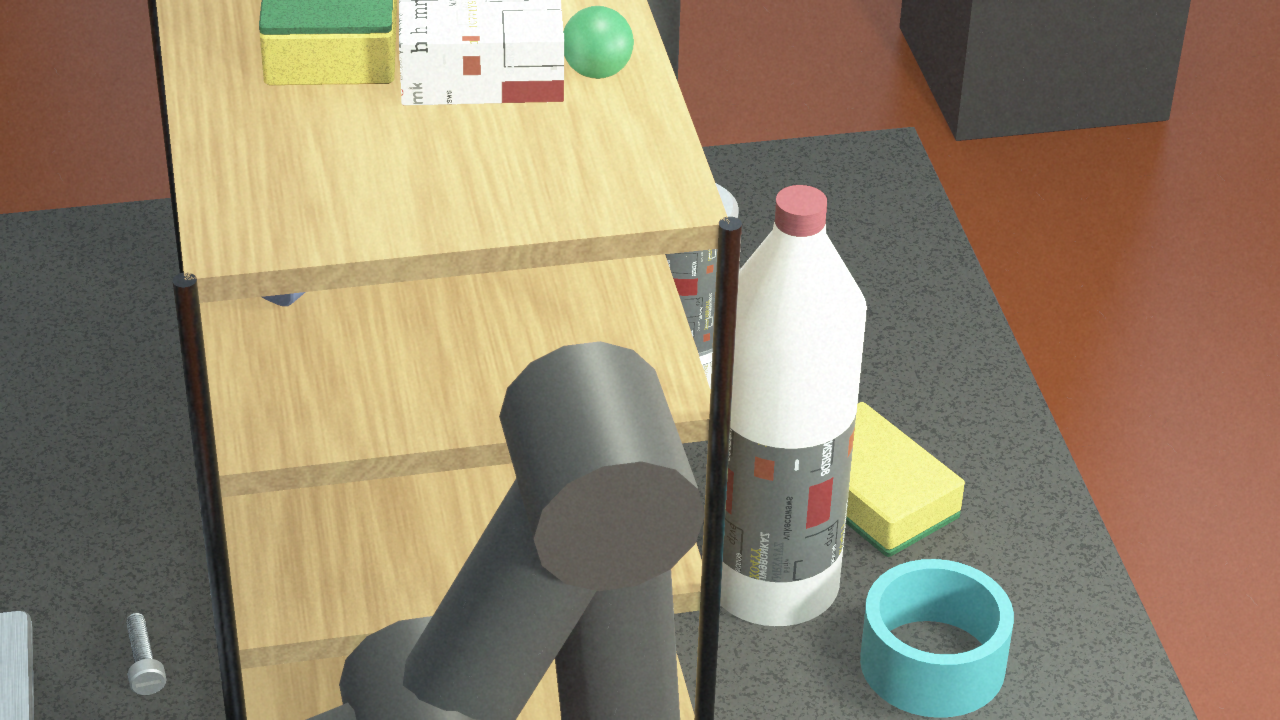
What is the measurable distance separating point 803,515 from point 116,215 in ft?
2.211

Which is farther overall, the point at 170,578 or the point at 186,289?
the point at 170,578

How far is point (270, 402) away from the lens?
4.631ft

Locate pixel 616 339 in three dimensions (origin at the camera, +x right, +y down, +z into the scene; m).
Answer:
(-0.013, -0.012, 1.459)

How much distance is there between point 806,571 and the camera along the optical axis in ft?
5.418

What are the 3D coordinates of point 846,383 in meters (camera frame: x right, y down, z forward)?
(0.125, 0.014, 1.565)

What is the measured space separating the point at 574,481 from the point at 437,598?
500 millimetres

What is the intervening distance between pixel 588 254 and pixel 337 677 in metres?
0.422

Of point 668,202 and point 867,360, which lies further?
point 867,360

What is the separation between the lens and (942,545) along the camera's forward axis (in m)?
1.740

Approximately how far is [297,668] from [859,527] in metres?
0.392

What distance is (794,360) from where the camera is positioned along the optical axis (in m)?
1.534

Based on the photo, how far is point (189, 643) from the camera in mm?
1656

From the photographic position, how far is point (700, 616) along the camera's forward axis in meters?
1.504

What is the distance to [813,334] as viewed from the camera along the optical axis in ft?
5.016

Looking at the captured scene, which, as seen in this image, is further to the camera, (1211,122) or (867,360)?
(1211,122)

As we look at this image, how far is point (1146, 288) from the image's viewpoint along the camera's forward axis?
9.994ft

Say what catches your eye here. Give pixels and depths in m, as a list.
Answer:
- ball (597, 42): 1.396 m
